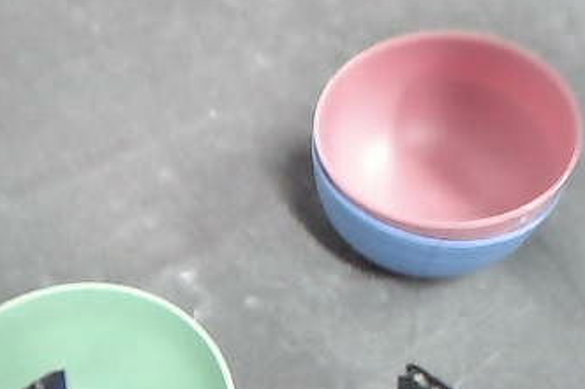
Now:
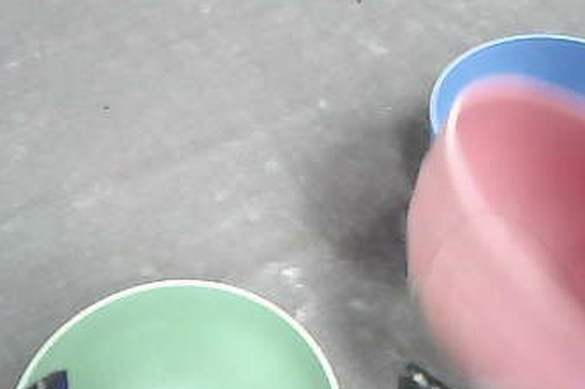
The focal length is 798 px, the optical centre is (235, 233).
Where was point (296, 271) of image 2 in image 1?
[192, 274]
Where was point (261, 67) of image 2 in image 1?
[152, 81]
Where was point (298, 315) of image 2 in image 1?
[195, 314]
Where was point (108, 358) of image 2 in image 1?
[6, 365]
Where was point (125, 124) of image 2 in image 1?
[19, 140]
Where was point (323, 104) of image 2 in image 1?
[213, 114]
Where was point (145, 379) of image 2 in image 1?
hidden
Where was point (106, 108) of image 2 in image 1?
out of view
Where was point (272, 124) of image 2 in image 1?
[164, 134]
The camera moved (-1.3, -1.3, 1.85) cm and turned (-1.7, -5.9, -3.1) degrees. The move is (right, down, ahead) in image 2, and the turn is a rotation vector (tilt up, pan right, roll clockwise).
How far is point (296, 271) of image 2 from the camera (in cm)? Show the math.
Same point in image 1: (192, 274)
Lens distortion: small
With the camera's turn undone = (192, 274) rotated by (1.7, 5.9, 3.1) degrees = (273, 250)
Disparity in x = 273 - 296 = -23 px
Pixels from centre = 273 - 235 = 38 px
Depth = (focal length × move right - pixels from centre × move ahead) / disparity = (798 × (-1.3) - 38 × 1.85) / (-23) = (-1037.4 - 70.3) / (-23) = -1107.7 / (-23) = 48.2 cm
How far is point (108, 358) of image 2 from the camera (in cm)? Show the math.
Same point in image 1: (6, 365)
Lens distortion: small
With the camera's turn undone = (6, 365) rotated by (1.7, 5.9, 3.1) degrees = (87, 328)
Disparity in y = 328 - 358 = -30 px
Pixels from centre = 328 - 233 = 95 px
Depth = (focal length × move down - pixels from centre × move ahead) / disparity = (798 × (-1.3) - 95 × 1.85) / (-30) = (-1037.4 - 175.75) / (-30) = -1213.15 / (-30) = 40.4 cm
